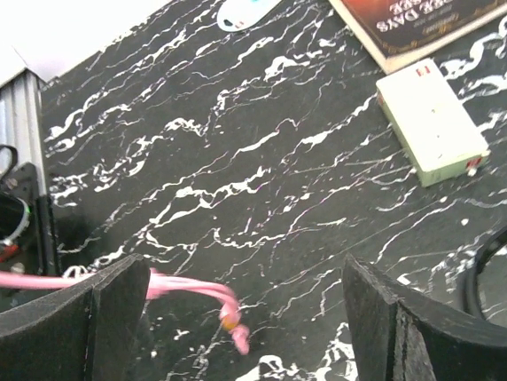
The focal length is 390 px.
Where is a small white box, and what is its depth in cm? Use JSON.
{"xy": [440, 138], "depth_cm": 32.9}
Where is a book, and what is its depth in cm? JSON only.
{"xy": [401, 28], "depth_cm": 41.5}
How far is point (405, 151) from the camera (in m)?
0.368
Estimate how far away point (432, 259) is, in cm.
32.6
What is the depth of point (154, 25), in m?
0.606
